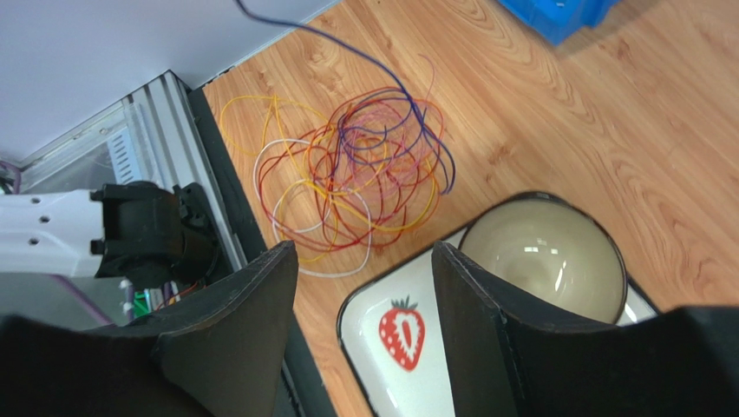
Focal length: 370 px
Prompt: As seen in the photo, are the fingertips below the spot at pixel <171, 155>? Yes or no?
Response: yes

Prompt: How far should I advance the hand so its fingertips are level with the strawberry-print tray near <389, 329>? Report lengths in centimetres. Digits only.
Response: 6.4

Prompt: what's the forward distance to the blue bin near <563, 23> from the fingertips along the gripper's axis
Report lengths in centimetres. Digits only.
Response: 30.6

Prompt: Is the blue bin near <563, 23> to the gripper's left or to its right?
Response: right

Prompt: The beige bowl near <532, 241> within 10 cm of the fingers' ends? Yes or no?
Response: no

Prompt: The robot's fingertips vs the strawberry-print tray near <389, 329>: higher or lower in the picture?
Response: higher

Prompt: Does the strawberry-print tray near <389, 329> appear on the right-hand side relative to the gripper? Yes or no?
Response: yes

